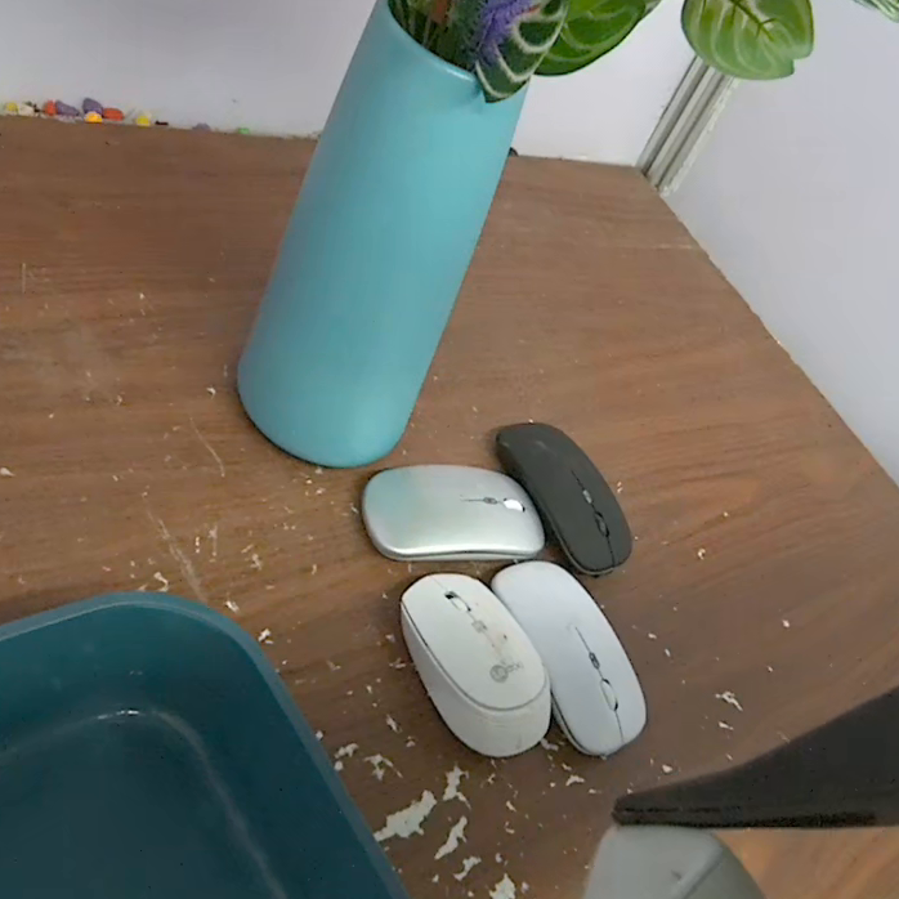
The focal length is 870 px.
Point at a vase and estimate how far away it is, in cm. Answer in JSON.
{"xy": [411, 153], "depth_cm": 35.8}
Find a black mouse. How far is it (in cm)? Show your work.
Position in the image: (548, 465)
Endpoints: (520, 426), (619, 566)
Size in pixels = sqrt((619 - 520)**2 + (566 - 426)**2) = 171 px
Actual size ~ 10.3 cm
Distance = focal length * actual size / size in pixels = 870 * 10.3 / 171 = 52.4 cm
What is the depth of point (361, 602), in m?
0.442
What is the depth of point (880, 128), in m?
0.754
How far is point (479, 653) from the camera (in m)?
0.418
